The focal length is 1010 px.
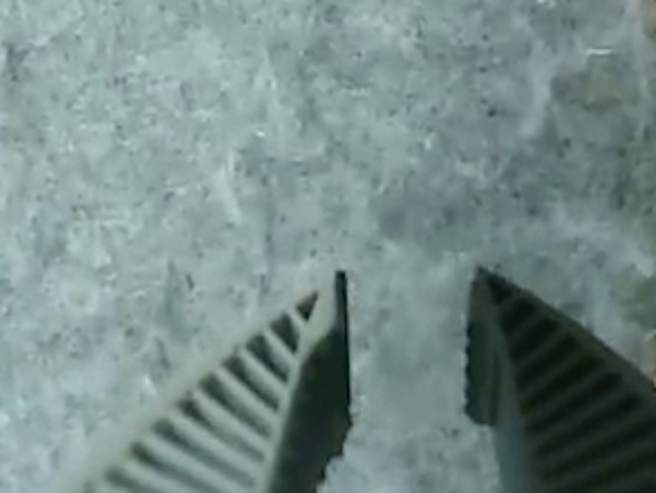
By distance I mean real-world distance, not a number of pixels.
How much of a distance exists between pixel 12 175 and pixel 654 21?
0.11 metres

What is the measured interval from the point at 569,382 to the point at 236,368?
0.04m

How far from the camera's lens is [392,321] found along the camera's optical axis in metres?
0.17

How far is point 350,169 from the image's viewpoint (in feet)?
0.56

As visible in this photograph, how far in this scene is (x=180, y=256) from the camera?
0.18 metres

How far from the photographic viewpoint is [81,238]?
181 mm

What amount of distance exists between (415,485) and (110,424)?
52 mm

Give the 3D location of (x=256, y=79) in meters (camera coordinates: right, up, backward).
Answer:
(-0.013, 0.029, -0.176)

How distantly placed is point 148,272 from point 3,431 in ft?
0.12

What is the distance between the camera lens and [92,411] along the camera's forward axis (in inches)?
7.00

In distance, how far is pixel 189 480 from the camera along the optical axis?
9.7cm

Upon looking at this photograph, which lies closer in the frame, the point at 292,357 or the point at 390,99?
the point at 292,357

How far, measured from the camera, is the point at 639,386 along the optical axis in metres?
0.11

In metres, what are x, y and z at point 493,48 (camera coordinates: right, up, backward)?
(0.028, 0.033, -0.167)

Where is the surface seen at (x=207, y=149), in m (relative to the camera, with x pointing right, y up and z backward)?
(-0.021, 0.017, -0.177)

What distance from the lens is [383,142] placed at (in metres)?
0.17

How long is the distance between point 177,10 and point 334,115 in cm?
3.5

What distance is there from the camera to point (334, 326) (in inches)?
4.74

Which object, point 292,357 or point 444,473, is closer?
point 292,357

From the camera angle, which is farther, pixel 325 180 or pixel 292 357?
pixel 325 180

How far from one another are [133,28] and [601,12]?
82 millimetres
